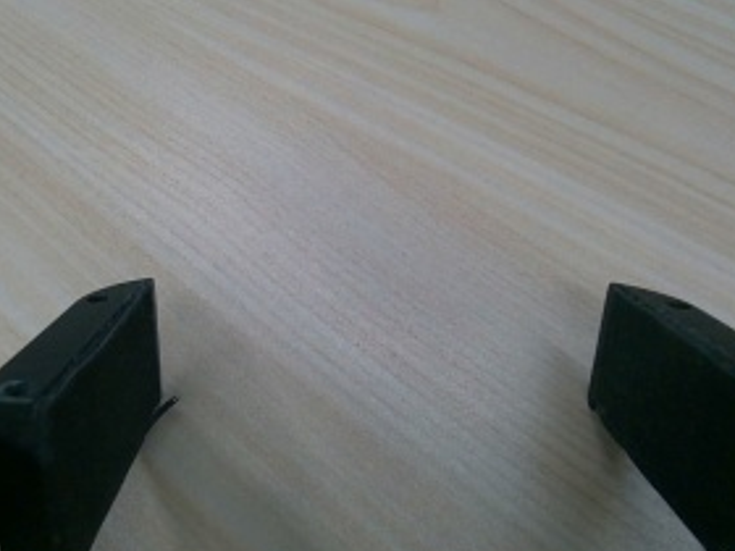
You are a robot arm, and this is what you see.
Question: Could you estimate how much farther the surface at (208, 48) is from the camera than the surface at (232, 541)?
Answer: About 5.4 cm

Question: Find the depth of the surface at (353, 439).
Answer: About 10.1 cm

Question: Looking at this photo, would you say the surface at (303, 423) is nearer to the camera than the surface at (460, 198)? (Y/N)
Answer: Y

